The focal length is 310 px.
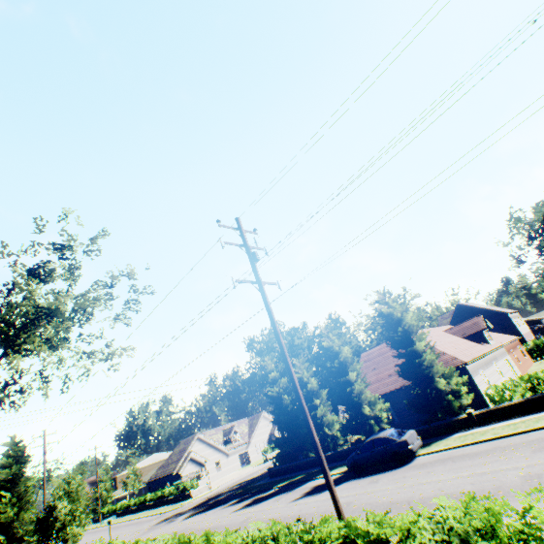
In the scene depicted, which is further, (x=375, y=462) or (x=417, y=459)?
(x=375, y=462)

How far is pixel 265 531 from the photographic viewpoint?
9149 millimetres

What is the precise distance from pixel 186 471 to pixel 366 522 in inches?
2029

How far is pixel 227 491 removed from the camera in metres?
34.1

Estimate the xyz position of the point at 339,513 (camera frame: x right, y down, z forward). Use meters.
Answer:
(1.88, 6.66, 8.57)

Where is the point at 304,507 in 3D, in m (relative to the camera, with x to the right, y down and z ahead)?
(1.75, 12.62, 16.71)

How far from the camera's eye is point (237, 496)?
93.6ft

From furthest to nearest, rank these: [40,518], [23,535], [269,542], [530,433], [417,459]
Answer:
[23,535]
[40,518]
[417,459]
[530,433]
[269,542]

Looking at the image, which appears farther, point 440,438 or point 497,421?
point 440,438

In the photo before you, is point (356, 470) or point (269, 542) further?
point (356, 470)

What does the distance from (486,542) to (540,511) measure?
1.13 m

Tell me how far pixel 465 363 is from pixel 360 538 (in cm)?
2030

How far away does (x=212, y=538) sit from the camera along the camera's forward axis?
10675 millimetres

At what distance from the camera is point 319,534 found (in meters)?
7.00

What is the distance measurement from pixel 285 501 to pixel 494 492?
44.4 ft

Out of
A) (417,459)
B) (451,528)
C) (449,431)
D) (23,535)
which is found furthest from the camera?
(23,535)

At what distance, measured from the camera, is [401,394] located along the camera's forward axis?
25.9 metres

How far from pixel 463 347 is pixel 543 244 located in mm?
58480

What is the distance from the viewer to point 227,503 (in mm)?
26828

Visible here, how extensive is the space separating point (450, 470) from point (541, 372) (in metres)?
8.94

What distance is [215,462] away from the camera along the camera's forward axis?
56628mm

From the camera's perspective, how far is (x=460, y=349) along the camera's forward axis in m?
26.6

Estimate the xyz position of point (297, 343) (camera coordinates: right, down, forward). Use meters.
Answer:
(2.96, 8.31, 35.47)
